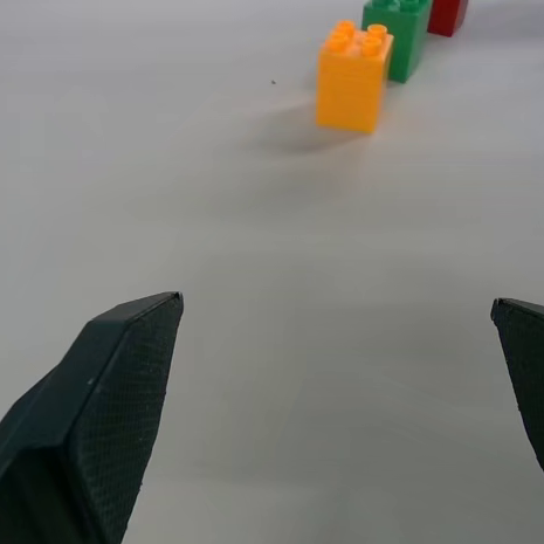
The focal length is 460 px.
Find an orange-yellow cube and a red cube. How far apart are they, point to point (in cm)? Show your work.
Orange-yellow cube: at (355, 57), depth ≈ 22.0 cm
Red cube: at (453, 18), depth ≈ 30.7 cm
Gap in the image plane ≈ 10.3 cm
Depth gap = 30.7 - 22.0 = 8.7 cm
Total distance = √(gap in the image plane² + depth gap²) = √(10.3² + 8.7²) = 13.5 cm
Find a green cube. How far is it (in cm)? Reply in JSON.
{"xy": [404, 18], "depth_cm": 25.5}
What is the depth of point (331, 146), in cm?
23.3
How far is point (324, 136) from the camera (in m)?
0.24
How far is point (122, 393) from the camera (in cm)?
6.9
